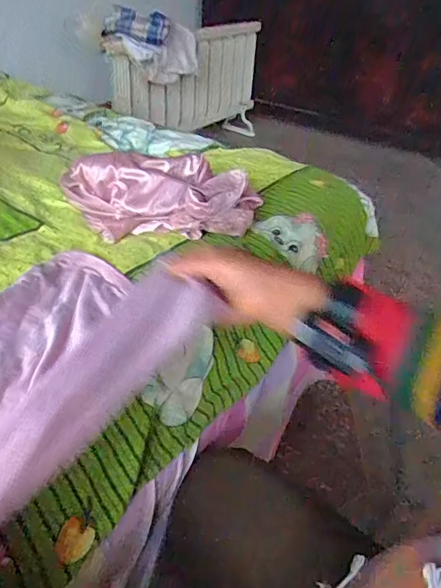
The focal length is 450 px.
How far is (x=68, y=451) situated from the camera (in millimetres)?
312

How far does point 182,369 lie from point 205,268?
0.134 m

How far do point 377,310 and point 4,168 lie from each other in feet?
2.609

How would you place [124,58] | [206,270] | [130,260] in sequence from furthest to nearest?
[124,58] > [130,260] > [206,270]

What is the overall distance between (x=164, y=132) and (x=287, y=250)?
53.9 cm

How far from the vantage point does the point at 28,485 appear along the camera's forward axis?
29.0cm

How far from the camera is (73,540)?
1.250 feet

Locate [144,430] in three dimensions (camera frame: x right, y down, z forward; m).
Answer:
(-0.076, 0.136, 0.446)

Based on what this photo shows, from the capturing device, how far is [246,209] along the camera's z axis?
2.419ft

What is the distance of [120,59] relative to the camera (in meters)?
2.255

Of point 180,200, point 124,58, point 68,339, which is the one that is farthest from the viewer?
point 124,58

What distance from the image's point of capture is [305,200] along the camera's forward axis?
2.738ft

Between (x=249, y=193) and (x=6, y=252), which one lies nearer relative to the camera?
(x=6, y=252)

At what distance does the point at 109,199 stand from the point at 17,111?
2.146ft

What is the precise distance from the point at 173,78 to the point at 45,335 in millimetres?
2203

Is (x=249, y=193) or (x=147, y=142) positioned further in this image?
(x=147, y=142)

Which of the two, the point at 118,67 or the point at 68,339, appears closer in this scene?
the point at 68,339

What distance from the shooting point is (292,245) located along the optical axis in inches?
27.40

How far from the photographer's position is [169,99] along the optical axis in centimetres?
257.0

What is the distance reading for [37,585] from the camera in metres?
0.356

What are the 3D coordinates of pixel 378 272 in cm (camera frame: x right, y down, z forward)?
(26.5, -3.6, 74.9)

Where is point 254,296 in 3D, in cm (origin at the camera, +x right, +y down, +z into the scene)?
(3.2, 0.2, 42.5)

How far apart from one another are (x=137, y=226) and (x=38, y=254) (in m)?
0.153
